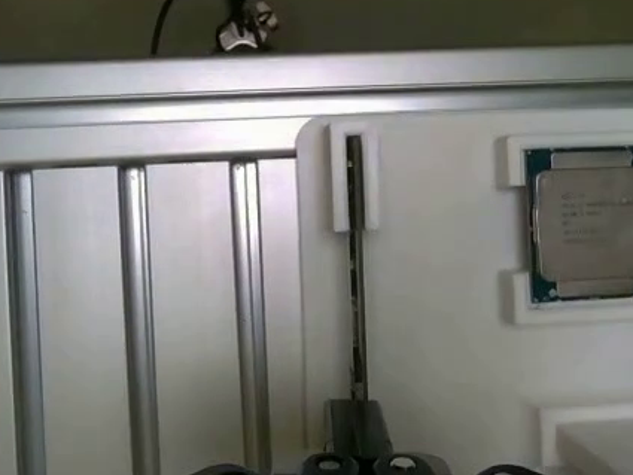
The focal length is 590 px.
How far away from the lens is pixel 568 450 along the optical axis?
199mm

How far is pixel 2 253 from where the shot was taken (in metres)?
0.206

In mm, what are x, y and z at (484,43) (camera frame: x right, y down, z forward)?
(319, -367, 1090)

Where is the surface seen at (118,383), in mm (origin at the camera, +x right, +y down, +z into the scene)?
(-71, 52, 211)

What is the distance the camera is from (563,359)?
212mm

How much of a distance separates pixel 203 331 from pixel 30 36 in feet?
3.369

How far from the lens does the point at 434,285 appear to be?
209 millimetres

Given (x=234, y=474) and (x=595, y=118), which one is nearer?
(x=234, y=474)

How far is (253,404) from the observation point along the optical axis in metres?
0.216

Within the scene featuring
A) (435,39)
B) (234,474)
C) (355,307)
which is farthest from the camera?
(435,39)

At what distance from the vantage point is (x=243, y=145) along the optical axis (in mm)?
210

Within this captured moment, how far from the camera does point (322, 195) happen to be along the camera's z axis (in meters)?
0.205

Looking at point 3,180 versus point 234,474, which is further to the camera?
point 3,180

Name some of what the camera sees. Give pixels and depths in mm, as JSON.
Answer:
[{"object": "ram", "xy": [356, 283], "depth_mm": 194}, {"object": "white holder", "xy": [431, 343], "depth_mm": 209}, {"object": "processor chip", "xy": [593, 225], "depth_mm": 199}]

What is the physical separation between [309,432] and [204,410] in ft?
0.125

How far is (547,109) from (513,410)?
111 mm

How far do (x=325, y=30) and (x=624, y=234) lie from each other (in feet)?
3.110

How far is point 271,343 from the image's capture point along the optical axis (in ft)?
0.700
